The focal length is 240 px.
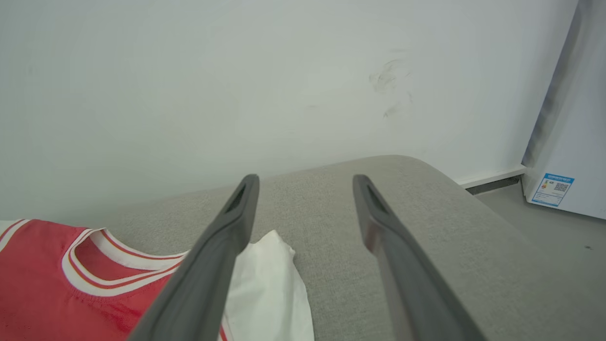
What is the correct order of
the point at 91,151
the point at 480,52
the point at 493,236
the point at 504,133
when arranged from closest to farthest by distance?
the point at 493,236, the point at 91,151, the point at 480,52, the point at 504,133

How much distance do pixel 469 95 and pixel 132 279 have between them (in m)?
0.825

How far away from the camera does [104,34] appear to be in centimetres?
42.3

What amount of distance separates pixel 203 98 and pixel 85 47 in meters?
0.229

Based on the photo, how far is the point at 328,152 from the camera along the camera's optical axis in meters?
0.642

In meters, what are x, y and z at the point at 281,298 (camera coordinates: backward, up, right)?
(-0.227, -0.123, -0.021)

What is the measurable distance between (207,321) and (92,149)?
2.128ft

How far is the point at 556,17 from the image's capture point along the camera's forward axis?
0.578m

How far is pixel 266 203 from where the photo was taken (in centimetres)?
37.1

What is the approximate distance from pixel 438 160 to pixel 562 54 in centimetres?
46.6

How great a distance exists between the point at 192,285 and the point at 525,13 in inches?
34.66

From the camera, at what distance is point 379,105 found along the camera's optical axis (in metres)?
0.605

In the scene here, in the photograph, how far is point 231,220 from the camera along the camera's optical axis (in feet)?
0.271

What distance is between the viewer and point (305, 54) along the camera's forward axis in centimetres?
51.2

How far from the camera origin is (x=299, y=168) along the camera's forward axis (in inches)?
25.41

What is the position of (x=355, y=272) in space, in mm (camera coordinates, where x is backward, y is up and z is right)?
(-252, -109, 55)

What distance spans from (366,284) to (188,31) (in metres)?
0.525

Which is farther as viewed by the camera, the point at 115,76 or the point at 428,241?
the point at 115,76

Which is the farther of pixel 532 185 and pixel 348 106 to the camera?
pixel 532 185

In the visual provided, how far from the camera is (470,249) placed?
263mm

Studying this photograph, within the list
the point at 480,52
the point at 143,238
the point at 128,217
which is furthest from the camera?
the point at 480,52

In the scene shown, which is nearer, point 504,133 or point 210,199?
point 210,199

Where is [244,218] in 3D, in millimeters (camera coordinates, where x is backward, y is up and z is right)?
(-86, -17, -21)
